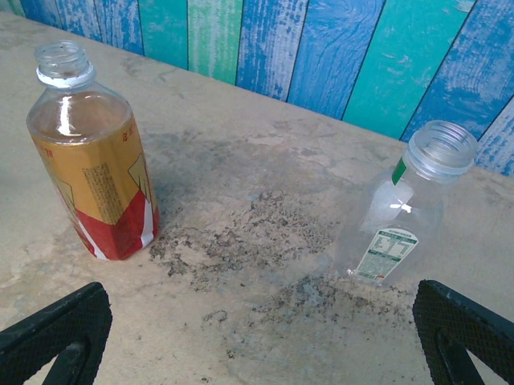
<question>To slide the amber bottle @ (92,160) away from the small white label @ (385,253), which way should I push it, left or right, from the camera's view?</question>
<answer>left</answer>
<question>Cutting a strip off one side of this photo to lose the small white label @ (385,253) but keep the amber bottle @ (92,160), which side should I cut, right or left?</question>
<answer>right</answer>
<question>If you spun the picture half a turn, which of the amber bottle @ (92,160) or the small white label @ (385,253) would sit lower in the frame?</question>
<answer>the amber bottle</answer>
